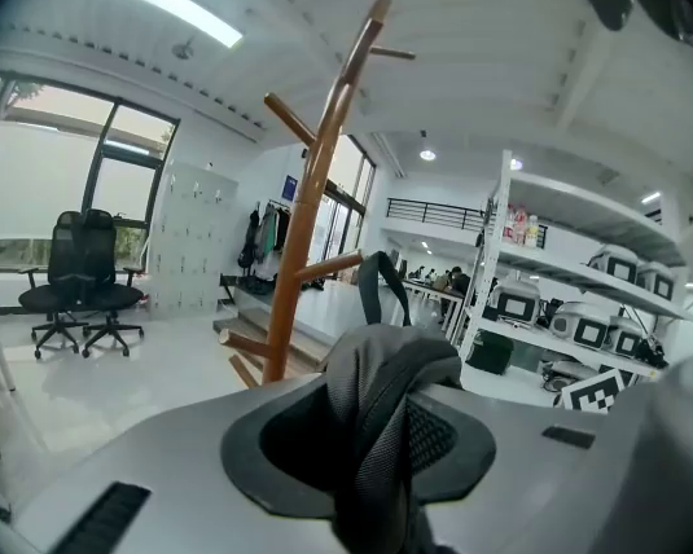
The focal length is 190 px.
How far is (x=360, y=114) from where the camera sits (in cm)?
169.7

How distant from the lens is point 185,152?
6.202 ft

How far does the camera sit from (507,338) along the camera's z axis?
1.03 meters

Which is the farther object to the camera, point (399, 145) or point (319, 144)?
point (399, 145)

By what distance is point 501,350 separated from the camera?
39.49 inches

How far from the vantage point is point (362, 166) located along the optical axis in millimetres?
5697

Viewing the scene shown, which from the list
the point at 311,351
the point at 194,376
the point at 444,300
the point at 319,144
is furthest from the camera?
the point at 444,300

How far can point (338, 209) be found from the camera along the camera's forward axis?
5.26m

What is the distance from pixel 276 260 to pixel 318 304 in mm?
1040

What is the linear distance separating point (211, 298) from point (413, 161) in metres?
6.90

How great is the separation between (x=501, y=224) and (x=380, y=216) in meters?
6.35

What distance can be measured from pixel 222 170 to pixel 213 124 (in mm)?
677

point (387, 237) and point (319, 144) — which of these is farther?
point (387, 237)

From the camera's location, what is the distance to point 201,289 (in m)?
2.25

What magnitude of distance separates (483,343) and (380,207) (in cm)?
639.5

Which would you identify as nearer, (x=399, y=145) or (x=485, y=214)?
(x=485, y=214)

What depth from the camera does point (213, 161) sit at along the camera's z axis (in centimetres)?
222.5

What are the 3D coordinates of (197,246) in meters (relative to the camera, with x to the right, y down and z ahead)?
(-1.846, -0.384, 2.086)

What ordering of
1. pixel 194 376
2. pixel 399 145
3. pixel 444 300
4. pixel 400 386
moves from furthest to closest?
pixel 399 145
pixel 444 300
pixel 194 376
pixel 400 386

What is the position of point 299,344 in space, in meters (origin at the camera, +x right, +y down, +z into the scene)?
(-0.481, 0.699, 1.916)

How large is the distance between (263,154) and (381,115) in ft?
6.95

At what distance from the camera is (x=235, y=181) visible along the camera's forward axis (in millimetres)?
2247

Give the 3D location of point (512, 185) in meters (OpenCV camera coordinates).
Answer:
(0.958, -0.538, 0.869)
